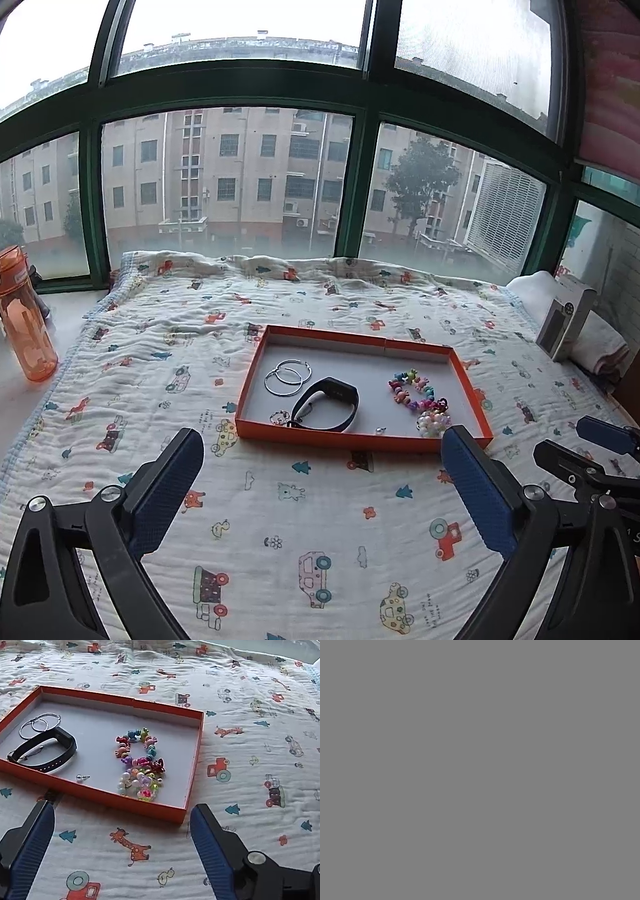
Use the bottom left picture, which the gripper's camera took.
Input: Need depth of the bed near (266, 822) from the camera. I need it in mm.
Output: 297 millimeters.
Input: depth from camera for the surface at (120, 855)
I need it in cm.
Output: 25.8 centimeters from the camera.
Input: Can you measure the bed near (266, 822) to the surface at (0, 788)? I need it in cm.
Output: ~34.4 centimeters
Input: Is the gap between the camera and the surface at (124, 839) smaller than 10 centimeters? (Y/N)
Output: N
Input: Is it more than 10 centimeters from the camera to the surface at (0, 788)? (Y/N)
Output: Y
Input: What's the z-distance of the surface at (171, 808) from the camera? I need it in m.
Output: Looks like 0.270 meters.
